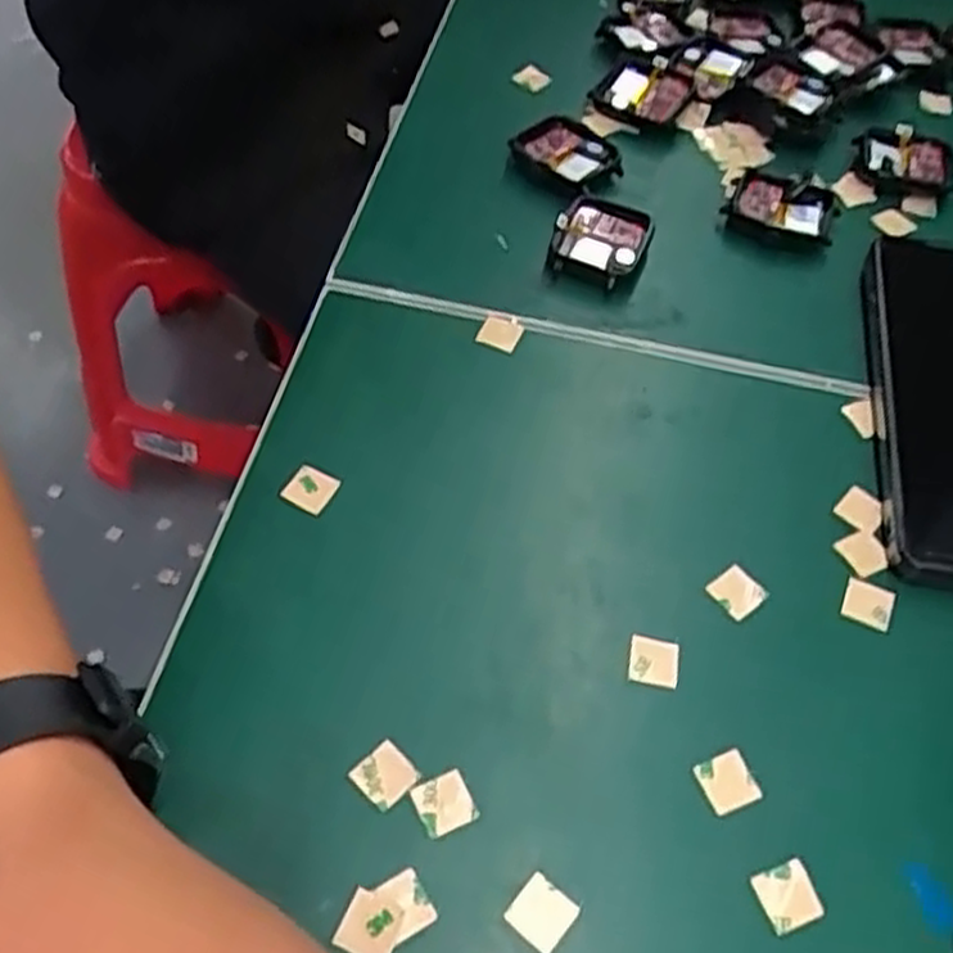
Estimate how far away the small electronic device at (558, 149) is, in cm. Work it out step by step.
Opposite edges: (520, 132), (620, 176)
Real size ~ 5.0 cm
Size in the image = sqrt((620 - 520)**2 + (176 - 132)**2) = 109 px
Focal length ~ 980 px
Distance = focal length * real size / size in the image = 980 * 5.0 / 109 = 45.0 cm
